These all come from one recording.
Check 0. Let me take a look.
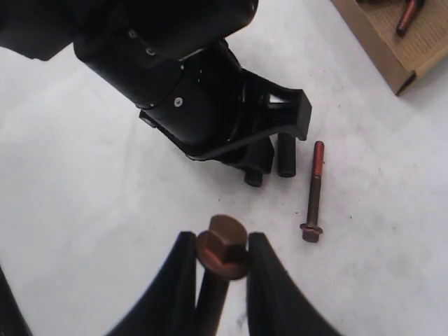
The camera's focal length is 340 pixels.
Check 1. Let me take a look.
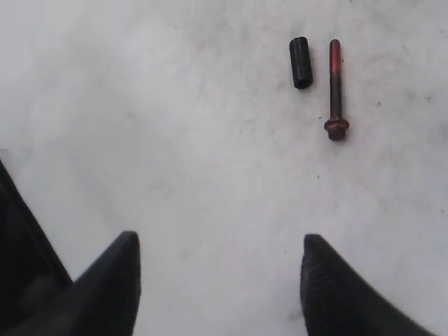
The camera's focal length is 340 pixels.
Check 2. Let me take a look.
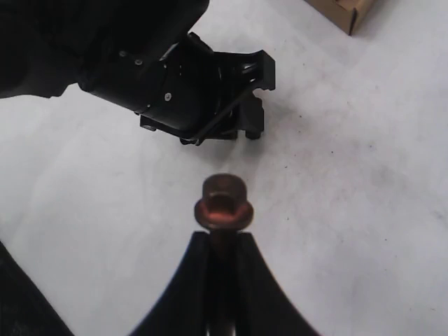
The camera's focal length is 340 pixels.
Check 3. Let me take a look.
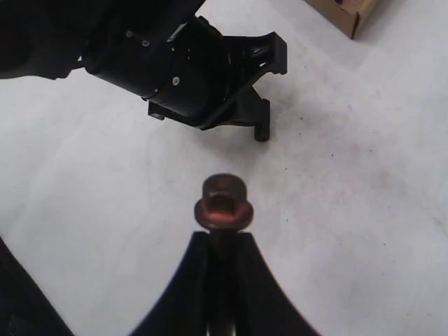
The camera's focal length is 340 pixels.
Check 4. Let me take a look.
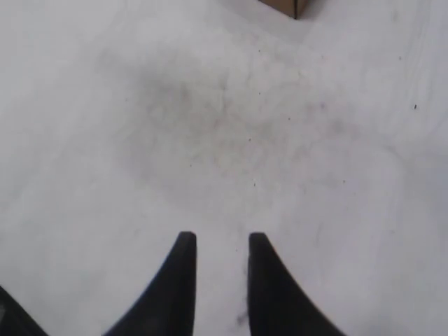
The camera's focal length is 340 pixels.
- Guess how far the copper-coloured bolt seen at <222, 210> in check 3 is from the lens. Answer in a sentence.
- The depth is 10.2 cm.
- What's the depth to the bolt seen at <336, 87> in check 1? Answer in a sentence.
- It's 25.7 cm away.
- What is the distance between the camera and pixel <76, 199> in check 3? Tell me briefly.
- Depth: 38.2 cm.
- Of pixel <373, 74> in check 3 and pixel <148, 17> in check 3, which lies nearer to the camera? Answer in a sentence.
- That would be pixel <148, 17> in check 3.
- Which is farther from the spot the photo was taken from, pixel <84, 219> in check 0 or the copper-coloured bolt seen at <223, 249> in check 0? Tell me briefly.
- Pixel <84, 219> in check 0, by depth.
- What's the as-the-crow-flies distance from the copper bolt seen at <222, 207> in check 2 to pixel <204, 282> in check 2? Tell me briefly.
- Just about 2.1 cm.
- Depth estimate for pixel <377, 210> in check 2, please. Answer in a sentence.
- I'd say 29.7 cm.
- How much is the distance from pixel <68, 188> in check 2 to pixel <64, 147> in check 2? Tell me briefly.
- approx 4.8 cm
